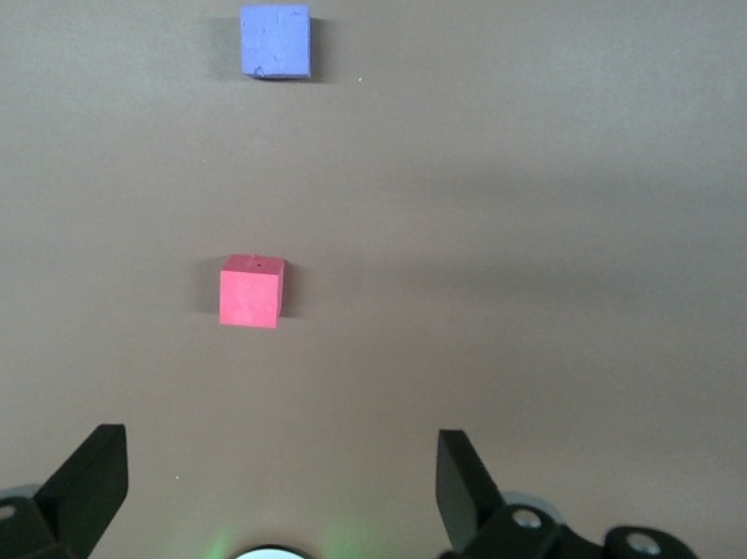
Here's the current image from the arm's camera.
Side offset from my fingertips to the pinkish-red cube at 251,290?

About 5.7 centimeters to the left.

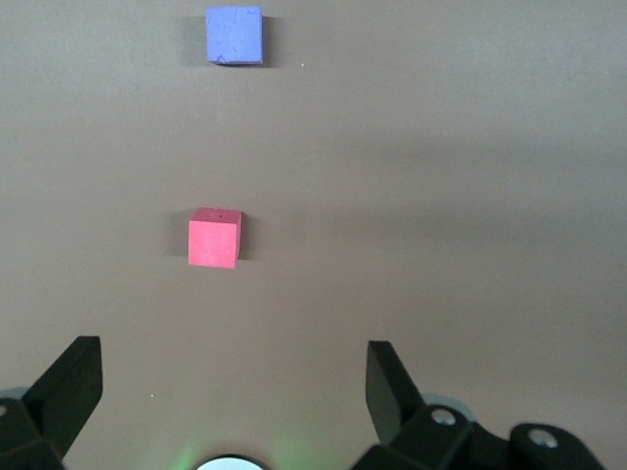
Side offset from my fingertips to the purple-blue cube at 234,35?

About 2.3 centimeters to the left.

